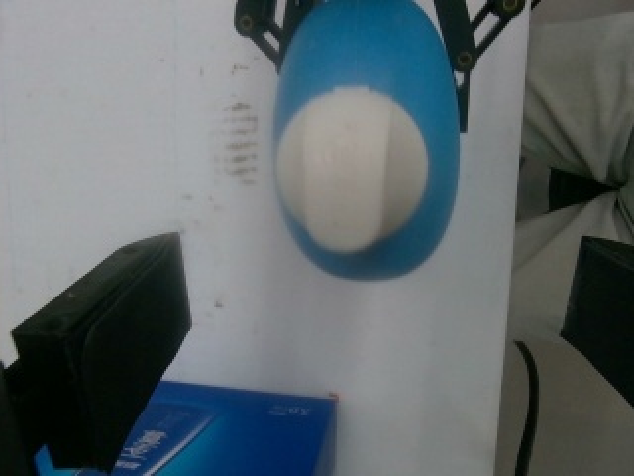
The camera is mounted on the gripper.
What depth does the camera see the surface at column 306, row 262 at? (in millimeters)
386 millimeters
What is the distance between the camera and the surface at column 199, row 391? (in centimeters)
40.4 centimeters
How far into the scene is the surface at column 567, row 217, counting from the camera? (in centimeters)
50.5 centimeters
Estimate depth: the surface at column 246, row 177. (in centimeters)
38.9 centimeters
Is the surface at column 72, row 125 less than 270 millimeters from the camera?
No
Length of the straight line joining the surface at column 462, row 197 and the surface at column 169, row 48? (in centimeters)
29.1 centimeters
